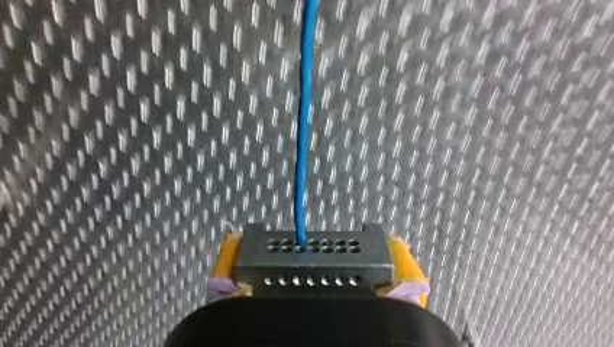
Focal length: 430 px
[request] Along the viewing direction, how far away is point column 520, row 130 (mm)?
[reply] 254 mm.
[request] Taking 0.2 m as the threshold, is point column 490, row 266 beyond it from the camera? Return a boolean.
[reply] True
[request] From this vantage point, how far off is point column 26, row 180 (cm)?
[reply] 27.4 cm.
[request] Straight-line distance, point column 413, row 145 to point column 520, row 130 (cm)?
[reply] 6.1 cm.
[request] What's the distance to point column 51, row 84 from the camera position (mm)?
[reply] 227 mm.
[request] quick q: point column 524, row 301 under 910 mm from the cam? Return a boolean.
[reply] True
